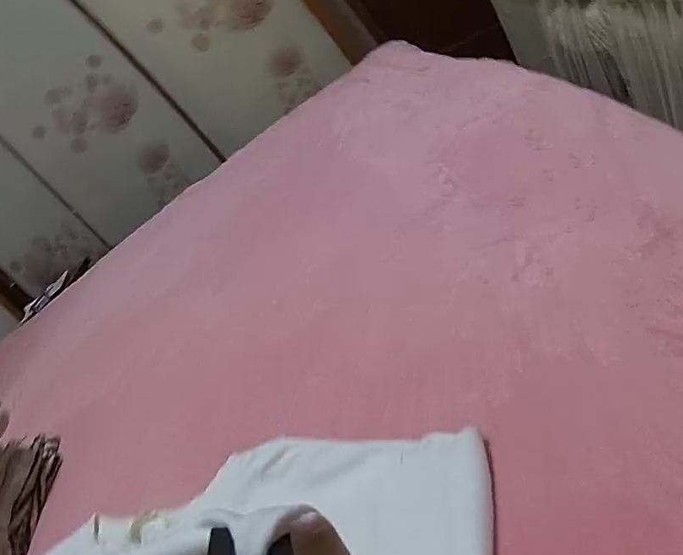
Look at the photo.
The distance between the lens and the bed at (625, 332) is 28.4 cm.
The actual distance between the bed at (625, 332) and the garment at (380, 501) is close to 18.5 cm.
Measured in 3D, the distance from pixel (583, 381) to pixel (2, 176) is 262.0 cm.
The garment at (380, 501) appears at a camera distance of 28.4 cm.
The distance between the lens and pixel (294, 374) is 45.0 cm.
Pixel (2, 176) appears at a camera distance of 212.0 cm.
